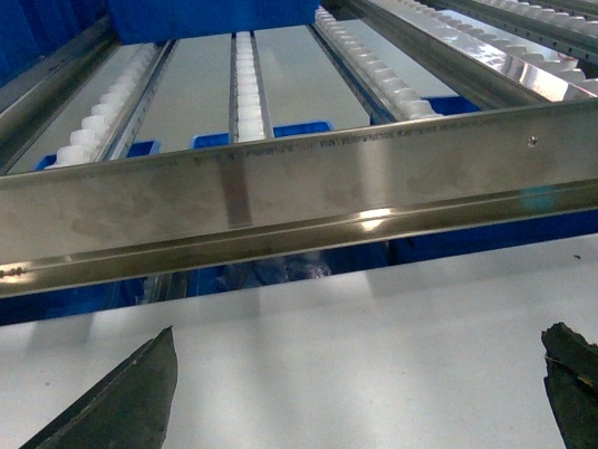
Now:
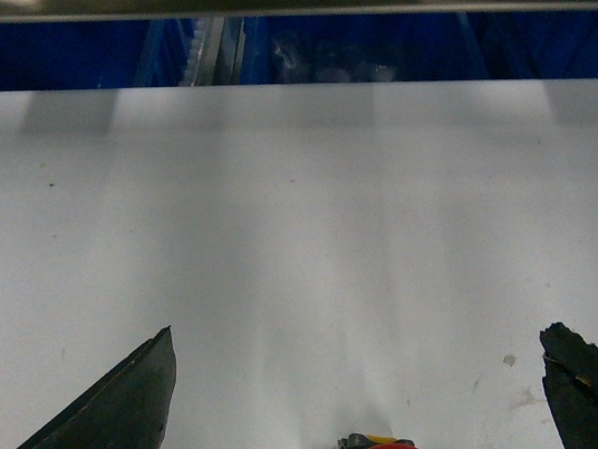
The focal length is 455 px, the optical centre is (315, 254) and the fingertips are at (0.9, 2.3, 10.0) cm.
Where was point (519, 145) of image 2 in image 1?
[351, 314]
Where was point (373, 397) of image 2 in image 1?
out of view
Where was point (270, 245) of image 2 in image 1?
[193, 403]
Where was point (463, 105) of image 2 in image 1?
[315, 293]
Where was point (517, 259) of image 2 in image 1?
[351, 388]
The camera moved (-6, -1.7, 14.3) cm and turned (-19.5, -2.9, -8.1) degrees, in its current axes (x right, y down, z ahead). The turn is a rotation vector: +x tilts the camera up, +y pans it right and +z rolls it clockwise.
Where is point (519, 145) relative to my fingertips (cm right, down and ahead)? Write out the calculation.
Same point in image 1: (351, 314)
Lens distortion: small
Corrected for the turn = (351, 314) rotated by (19.5, 2.9, 8.1) degrees = (377, 164)
Shift in x = 377 − 519 = -142 px
Pixels from centre = 377 − 315 = 62 px
Depth = (focal length × move right − pixels from centre × move ahead) ÷ shift = (455 × (-6) − 62 × 14.3) ÷ (-142) = (-2730 − 886.6) ÷ (-142) = -3616.6 ÷ (-142) = 25.5 cm
Right of the camera = (x − centre x) × depth ÷ focal length = (519 − 315) × 25.5 ÷ 455 = 11.4 cm
Down from the camera = (y − centre y) × depth ÷ focal length = (145 − 254) × 25.5 ÷ 455 = -6.1 cm
From the fingertips = (right, down, depth) − fingertips = (11.4, -6.1, 25.5) − (0.9, 2.3, 10.0) = (10.5, -8.4, 15.5) cm
Between the fingers? no
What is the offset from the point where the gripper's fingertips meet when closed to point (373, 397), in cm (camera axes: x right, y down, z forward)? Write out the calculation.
Same point in image 1: out of view, so can't triangulate
Depth ≈ 19.8 cm
Right of the camera = (x − centre x) × depth ÷ focal length = (373 − 315) × 19.8 ÷ 455 = 2.5 cm
Down from the camera = (y − centre y) × depth ÷ focal length = (397 − 254) × 19.8 ÷ 455 = 6.2 cm
From the fingertips = (right, down, depth) − fingertips = (2.5, 6.2, 19.8) − (0.9, 2.3, 10.0) = (1.6, 3.9, 9.8) cm
Between the fingers? no
